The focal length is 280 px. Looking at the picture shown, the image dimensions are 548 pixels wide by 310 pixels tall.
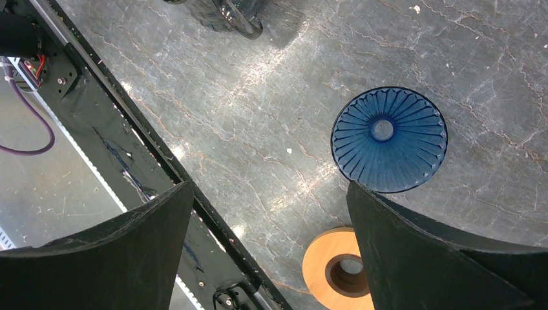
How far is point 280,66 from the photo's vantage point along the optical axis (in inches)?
13.21

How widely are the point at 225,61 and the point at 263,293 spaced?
347 mm

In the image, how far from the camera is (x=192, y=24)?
358mm

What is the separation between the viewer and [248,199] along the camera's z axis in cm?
39.4

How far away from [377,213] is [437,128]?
16.5 cm

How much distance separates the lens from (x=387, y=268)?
99 millimetres

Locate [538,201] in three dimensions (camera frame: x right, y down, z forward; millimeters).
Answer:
(273, 47, 283)

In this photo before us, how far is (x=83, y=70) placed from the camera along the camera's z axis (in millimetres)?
433

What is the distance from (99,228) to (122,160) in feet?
1.343

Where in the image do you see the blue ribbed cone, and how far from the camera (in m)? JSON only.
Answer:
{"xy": [389, 139], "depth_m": 0.311}

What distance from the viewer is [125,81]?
0.415m

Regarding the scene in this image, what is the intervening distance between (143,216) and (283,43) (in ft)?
0.931

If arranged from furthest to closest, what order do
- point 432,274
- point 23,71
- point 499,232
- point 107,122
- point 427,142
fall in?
point 23,71 → point 107,122 → point 499,232 → point 427,142 → point 432,274

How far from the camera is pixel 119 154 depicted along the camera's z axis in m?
0.449

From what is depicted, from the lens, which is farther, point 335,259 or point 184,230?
point 335,259

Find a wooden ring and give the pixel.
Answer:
(316, 265)

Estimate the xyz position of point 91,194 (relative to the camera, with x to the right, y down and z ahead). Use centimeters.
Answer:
(-32.5, 7.0, 49.4)

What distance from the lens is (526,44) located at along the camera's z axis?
0.257 meters

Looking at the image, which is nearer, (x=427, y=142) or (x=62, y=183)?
(x=427, y=142)
